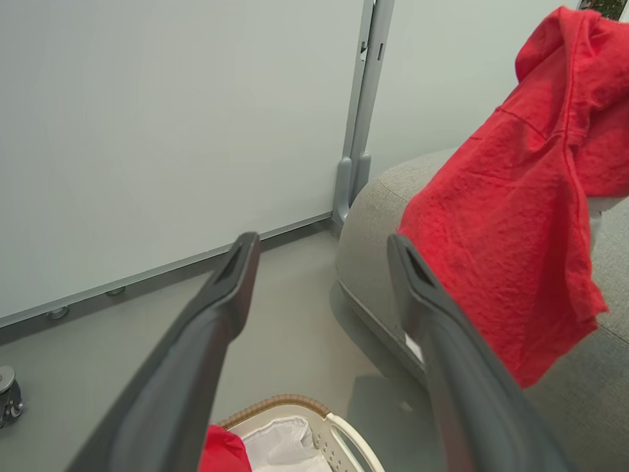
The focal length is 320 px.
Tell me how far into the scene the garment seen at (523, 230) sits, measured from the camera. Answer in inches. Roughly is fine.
It's about 8in away.
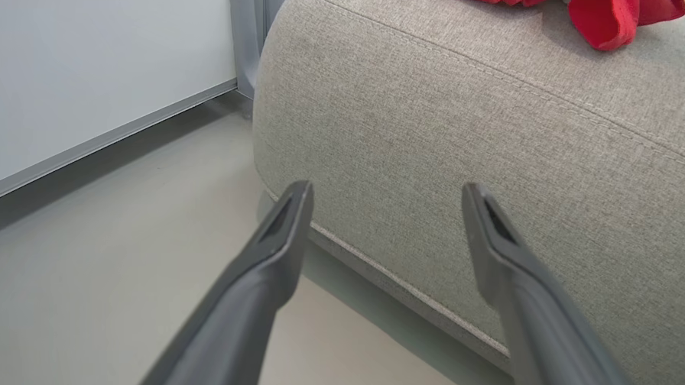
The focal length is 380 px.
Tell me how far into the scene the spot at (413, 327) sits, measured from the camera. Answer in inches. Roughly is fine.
It's about 18in away.
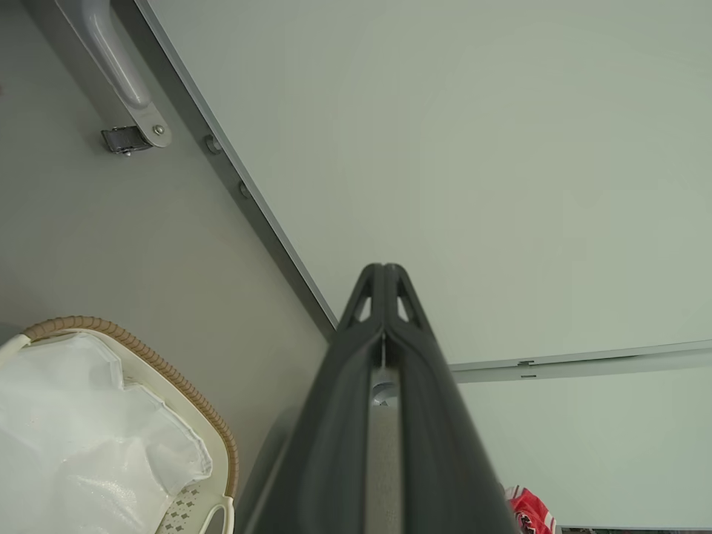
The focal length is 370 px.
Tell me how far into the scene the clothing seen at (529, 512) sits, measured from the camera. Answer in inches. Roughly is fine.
It's about 23in away.
